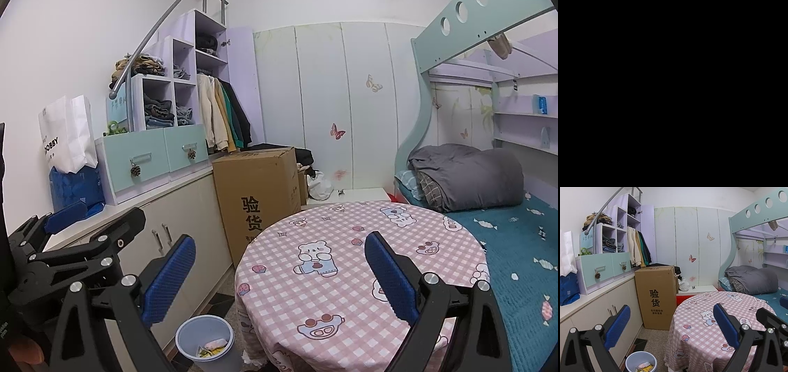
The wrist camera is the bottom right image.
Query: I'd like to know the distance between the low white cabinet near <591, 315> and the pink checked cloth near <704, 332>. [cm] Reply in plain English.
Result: The real-world distance between the low white cabinet near <591, 315> and the pink checked cloth near <704, 332> is approximately 66.3 cm.
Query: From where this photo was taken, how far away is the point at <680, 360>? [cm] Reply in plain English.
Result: The point at <680, 360> sits 37.9 cm from the camera.
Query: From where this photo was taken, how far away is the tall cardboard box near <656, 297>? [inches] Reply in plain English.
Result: From where the picture was taken, the tall cardboard box near <656, 297> is about 46.7 in away.
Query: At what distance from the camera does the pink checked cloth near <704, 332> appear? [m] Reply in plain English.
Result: In camera coordinates, the pink checked cloth near <704, 332> has a depth of 0.349 m.
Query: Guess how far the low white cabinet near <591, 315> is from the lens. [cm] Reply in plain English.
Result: The low white cabinet near <591, 315> has a depth from the camera of 48.4 cm.
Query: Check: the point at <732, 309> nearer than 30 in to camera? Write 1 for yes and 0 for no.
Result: 1
